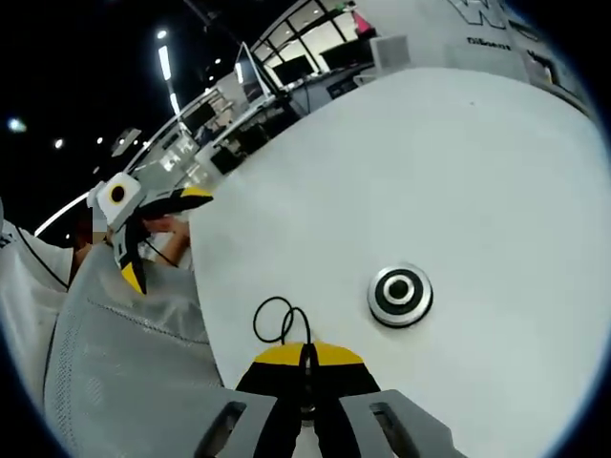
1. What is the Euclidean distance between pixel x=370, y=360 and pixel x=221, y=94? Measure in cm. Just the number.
543.1
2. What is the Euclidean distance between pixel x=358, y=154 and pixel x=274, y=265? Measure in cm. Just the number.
19.9
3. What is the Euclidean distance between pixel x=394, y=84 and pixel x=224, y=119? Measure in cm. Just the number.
420.0
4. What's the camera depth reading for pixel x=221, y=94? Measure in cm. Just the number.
354.5
